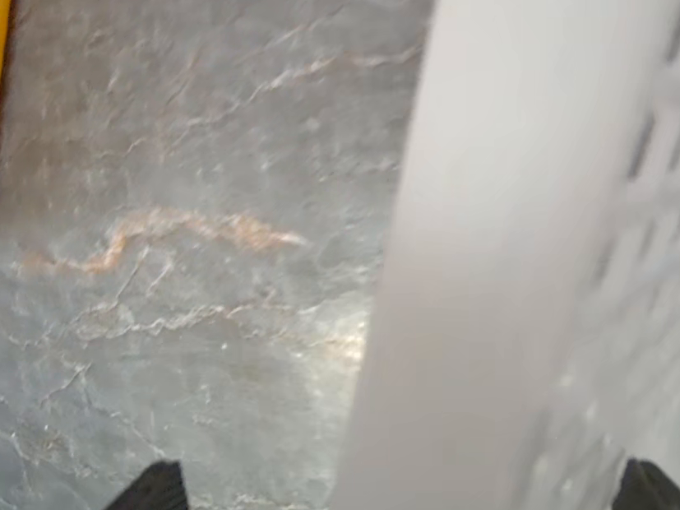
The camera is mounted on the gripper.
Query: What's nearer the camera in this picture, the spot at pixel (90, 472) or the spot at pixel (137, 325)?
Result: the spot at pixel (137, 325)
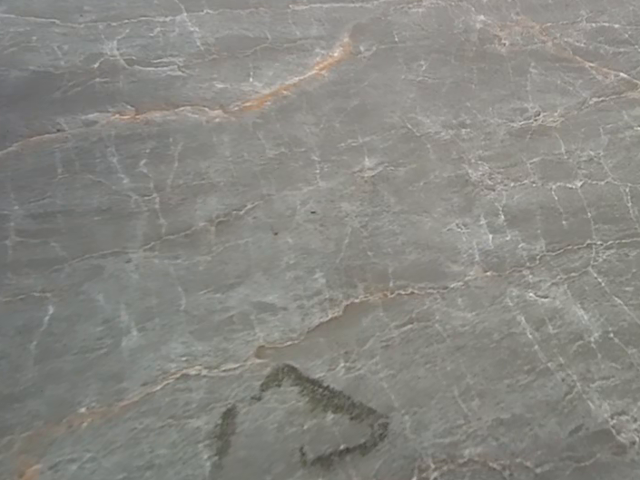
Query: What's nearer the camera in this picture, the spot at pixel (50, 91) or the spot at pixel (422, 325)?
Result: the spot at pixel (422, 325)
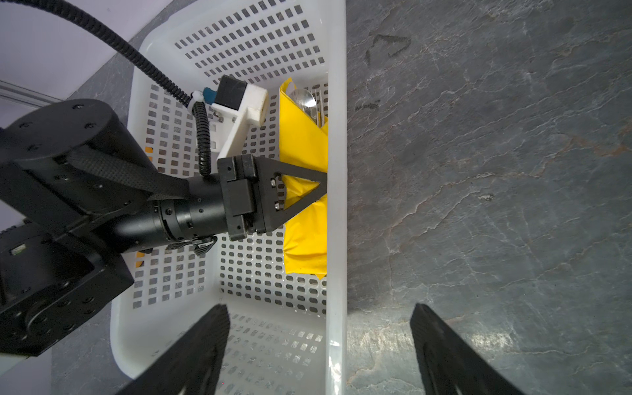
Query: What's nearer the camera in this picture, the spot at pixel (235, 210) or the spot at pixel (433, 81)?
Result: the spot at pixel (235, 210)
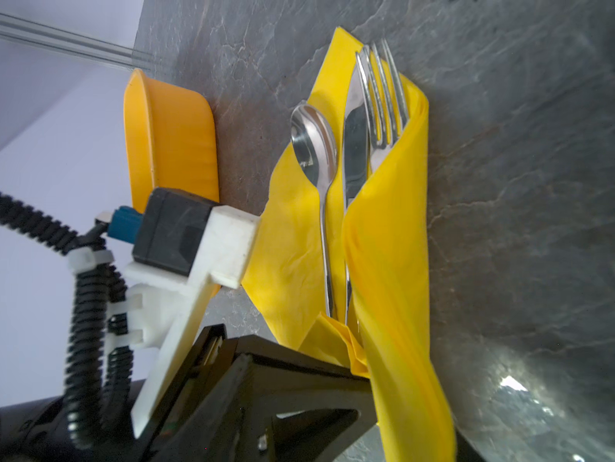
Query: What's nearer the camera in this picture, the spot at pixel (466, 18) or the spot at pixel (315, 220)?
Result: the spot at pixel (466, 18)
